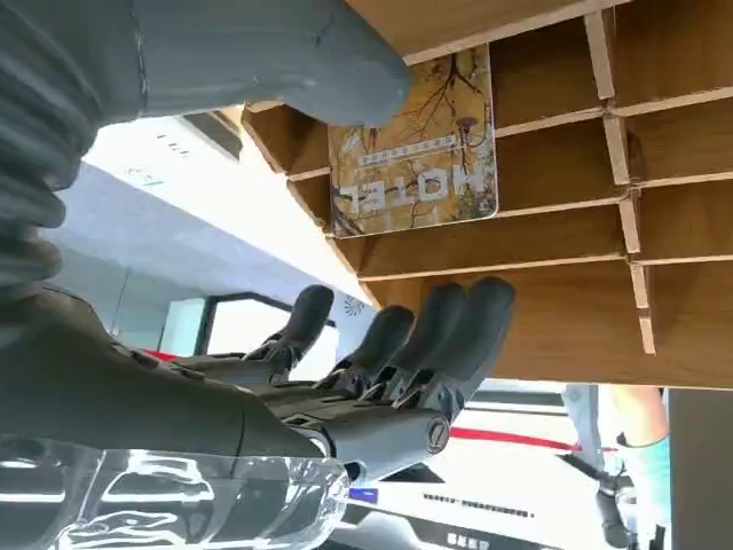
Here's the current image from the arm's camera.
Comparing the printed hotel card seen at [415, 142] with point [623, 354], the nearer to the camera is the printed hotel card seen at [415, 142].
Of point [141, 163] and point [643, 92], the camera is closer to point [643, 92].
Between point [629, 119] and point [332, 164], the one that lies farther from the camera is point [332, 164].
The direct distance between the printed hotel card seen at [415, 142] and point [730, 495] works out to 0.248 m.
Measured in 3D, the distance from point [643, 92] to point [623, 354] is 0.109 m.
Between point [414, 151] and point [730, 495], the nearer to the camera turns out to be point [414, 151].
In the real scene, point [414, 151] and point [629, 119] are separated by 0.061 m, point to point.
The vector from point [332, 164] to point [141, 163] has a length of 0.206 m.
